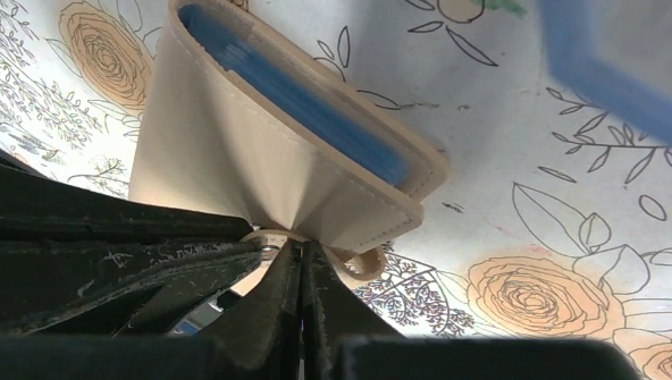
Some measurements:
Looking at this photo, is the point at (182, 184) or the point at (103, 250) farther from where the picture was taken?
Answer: The point at (182, 184)
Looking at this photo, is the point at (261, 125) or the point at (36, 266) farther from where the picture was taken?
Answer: The point at (261, 125)
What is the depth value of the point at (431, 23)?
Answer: 9.6 cm
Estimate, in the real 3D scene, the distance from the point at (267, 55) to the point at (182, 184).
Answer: 5.0 cm
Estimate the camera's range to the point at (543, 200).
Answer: 11.4 cm
